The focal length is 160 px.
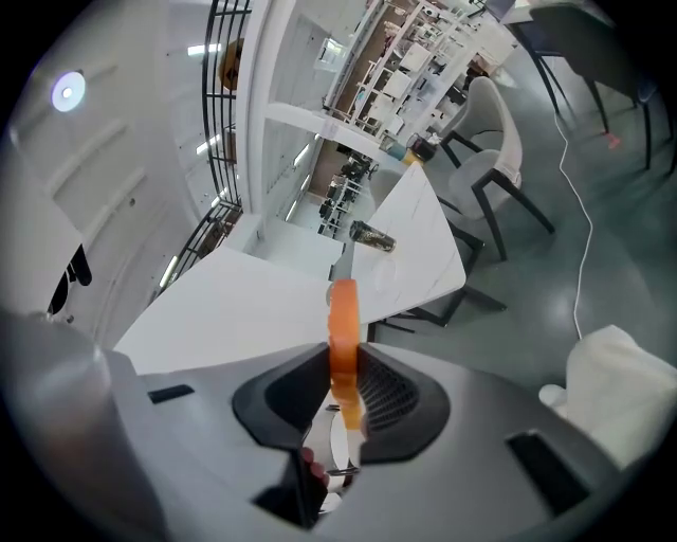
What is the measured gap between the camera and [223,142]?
221.7cm

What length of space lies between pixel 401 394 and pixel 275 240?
5.347 metres

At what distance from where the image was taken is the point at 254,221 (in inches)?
137.02

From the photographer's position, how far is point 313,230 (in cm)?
554.4

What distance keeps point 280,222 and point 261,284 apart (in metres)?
4.200

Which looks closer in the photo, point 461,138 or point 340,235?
point 461,138

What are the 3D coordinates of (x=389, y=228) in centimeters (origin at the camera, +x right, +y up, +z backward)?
(23.1, 19.1, -75.5)

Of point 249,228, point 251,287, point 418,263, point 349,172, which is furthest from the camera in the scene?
point 349,172

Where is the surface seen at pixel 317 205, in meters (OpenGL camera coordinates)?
(-0.949, 2.332, -5.825)

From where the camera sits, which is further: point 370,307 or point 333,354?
point 370,307

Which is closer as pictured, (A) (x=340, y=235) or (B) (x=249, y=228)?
(B) (x=249, y=228)

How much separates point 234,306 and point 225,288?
0.212 meters

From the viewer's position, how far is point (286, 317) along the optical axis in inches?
59.50

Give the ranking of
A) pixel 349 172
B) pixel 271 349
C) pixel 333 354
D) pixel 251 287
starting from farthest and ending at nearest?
1. pixel 349 172
2. pixel 251 287
3. pixel 271 349
4. pixel 333 354

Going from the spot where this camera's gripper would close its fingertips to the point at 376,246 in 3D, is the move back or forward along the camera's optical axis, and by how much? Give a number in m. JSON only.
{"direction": "forward", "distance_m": 0.535}

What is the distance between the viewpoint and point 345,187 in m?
5.078

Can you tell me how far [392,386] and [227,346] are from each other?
1647 mm

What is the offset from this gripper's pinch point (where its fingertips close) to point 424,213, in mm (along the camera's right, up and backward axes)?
(300, 245, -412)

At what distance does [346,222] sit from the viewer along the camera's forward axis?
18.452 feet

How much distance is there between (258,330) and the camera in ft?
4.398

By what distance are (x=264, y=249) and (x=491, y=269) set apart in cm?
511.1

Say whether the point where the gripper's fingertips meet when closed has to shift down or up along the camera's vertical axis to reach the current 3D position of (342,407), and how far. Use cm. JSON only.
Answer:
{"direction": "down", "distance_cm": 6.7}

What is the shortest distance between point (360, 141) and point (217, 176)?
135.79 inches

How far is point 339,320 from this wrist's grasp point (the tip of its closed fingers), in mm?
17

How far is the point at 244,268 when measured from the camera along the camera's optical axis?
1.570m

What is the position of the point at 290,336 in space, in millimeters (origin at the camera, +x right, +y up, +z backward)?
(-510, -673, -1441)

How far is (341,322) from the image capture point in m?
0.107
